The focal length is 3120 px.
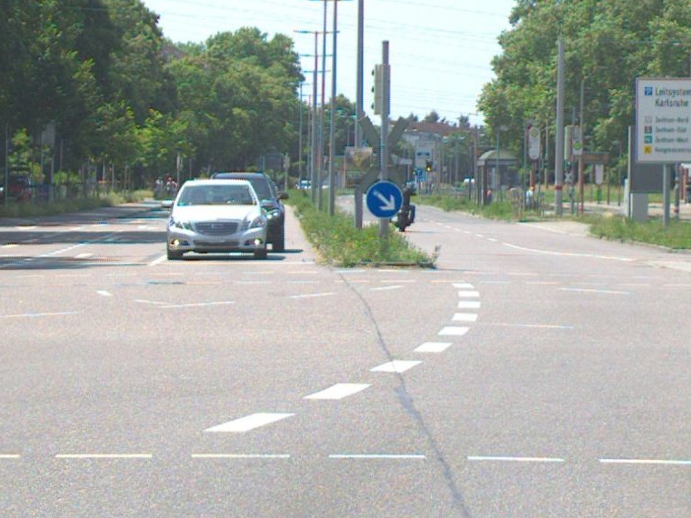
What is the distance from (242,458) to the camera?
16289 millimetres

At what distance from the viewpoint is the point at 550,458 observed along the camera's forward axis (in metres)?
16.5

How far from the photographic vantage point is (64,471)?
1569 centimetres

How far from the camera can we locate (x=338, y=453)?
16487 millimetres

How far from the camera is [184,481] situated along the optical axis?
593 inches

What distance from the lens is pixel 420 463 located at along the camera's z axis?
1605cm

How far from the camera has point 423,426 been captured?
59.9ft

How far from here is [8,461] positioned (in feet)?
52.8

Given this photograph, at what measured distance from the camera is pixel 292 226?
56448mm
